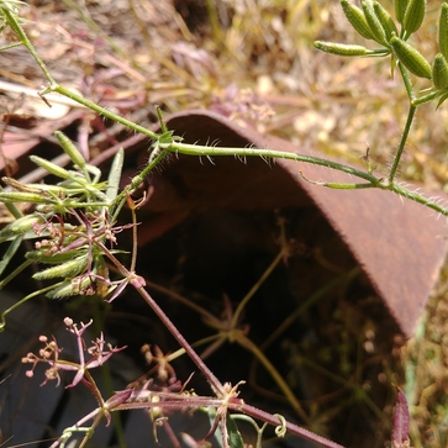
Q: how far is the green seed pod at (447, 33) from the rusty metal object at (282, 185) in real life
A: 4.8 cm
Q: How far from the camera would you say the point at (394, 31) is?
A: 12.5 cm
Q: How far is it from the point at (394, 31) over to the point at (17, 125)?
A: 8.5 cm
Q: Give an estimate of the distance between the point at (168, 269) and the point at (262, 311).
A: 2.7 cm
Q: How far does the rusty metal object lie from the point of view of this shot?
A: 15.6 cm
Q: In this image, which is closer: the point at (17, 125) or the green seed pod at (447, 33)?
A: The green seed pod at (447, 33)
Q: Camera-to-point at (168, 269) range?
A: 18.3 cm
